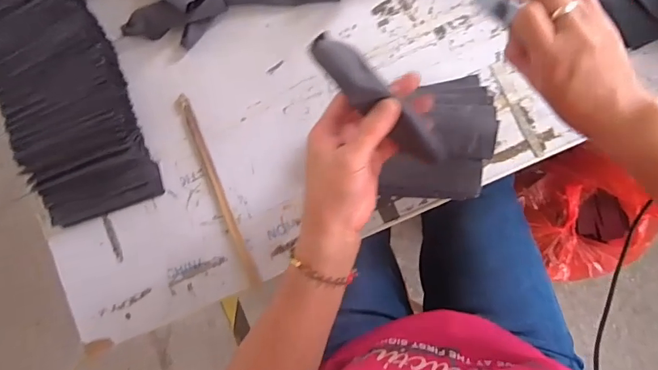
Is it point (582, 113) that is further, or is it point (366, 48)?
point (366, 48)

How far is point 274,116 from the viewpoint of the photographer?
0.577 metres

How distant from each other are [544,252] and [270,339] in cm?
84.4

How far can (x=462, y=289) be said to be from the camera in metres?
0.603

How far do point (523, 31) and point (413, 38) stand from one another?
22.3cm

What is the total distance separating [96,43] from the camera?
0.573m

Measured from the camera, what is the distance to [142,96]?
1.980 ft

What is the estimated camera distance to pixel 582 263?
1048 millimetres

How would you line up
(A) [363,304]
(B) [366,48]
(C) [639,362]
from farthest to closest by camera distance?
(C) [639,362], (A) [363,304], (B) [366,48]

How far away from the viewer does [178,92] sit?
59.2 cm

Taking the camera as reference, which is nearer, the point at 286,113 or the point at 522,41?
the point at 522,41

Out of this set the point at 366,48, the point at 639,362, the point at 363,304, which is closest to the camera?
the point at 366,48

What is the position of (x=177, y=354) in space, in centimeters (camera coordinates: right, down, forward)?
(-46.8, 52.4, 138.0)

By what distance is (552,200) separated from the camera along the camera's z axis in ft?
3.433

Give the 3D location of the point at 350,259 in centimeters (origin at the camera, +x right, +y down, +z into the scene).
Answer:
(1.9, 6.6, 39.5)

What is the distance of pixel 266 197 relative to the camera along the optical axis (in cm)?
57.0

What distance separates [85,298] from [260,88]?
1.183 feet

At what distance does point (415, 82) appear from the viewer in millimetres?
395

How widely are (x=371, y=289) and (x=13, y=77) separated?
1.813 ft

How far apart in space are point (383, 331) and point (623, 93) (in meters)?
0.358

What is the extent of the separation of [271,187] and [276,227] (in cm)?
5.2

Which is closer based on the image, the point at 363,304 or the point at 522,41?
the point at 522,41

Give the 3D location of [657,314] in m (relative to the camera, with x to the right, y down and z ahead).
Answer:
(0.890, 0.350, 1.210)
